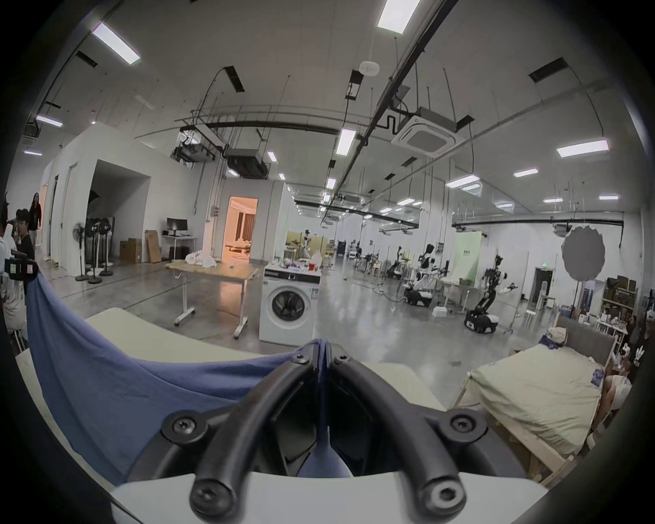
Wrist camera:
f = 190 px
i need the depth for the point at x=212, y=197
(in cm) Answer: 567.0 cm.
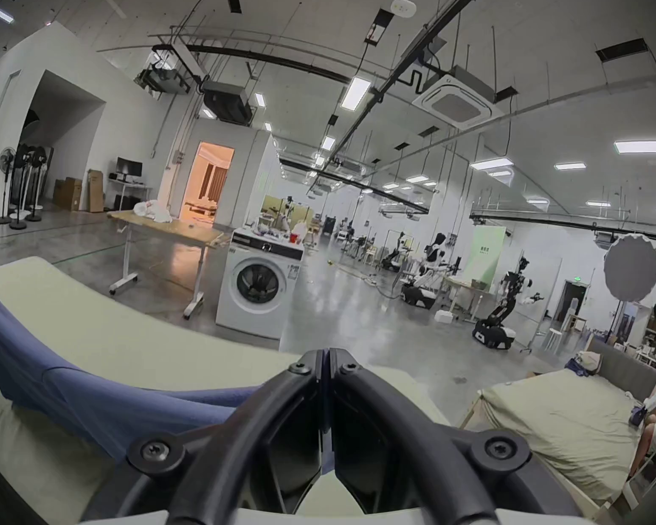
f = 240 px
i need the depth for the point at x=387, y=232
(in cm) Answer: 818.2 cm.
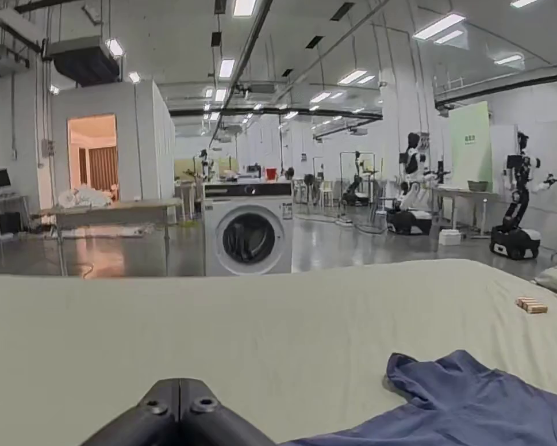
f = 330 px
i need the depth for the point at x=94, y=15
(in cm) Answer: 606.1 cm.
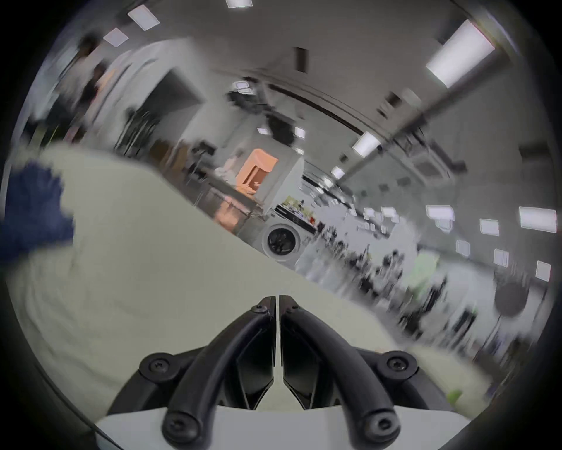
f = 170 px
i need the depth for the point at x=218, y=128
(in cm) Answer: 547.0 cm.
